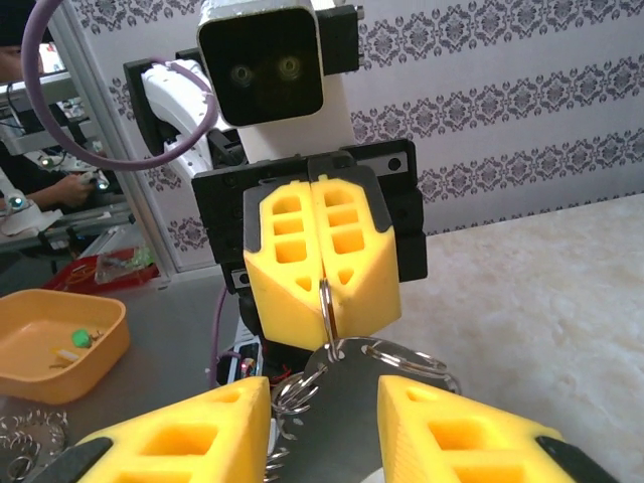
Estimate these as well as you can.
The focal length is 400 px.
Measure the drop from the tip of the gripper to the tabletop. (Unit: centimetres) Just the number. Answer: 30.2
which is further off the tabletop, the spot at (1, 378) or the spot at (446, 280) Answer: spot at (1, 378)
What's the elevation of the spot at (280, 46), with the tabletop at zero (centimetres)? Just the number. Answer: 37.3
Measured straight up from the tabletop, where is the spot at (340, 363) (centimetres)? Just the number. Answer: 29.4
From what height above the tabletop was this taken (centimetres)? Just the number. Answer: 37.7
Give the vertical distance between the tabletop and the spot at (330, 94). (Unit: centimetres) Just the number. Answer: 35.0
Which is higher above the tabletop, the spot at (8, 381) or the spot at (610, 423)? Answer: spot at (8, 381)
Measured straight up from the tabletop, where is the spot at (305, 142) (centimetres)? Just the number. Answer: 33.0
